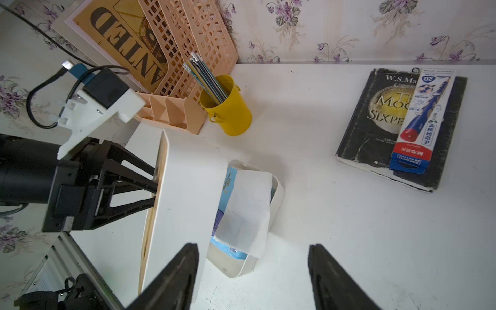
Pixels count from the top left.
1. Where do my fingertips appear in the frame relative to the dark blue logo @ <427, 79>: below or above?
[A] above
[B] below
[B]
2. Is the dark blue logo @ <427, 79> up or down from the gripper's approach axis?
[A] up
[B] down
[A]
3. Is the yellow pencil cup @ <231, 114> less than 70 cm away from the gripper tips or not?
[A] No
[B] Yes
[B]
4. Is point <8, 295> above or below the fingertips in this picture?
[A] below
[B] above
[A]
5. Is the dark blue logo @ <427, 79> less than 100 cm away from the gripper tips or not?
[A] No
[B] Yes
[B]
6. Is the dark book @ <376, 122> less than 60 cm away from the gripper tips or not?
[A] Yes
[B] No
[A]
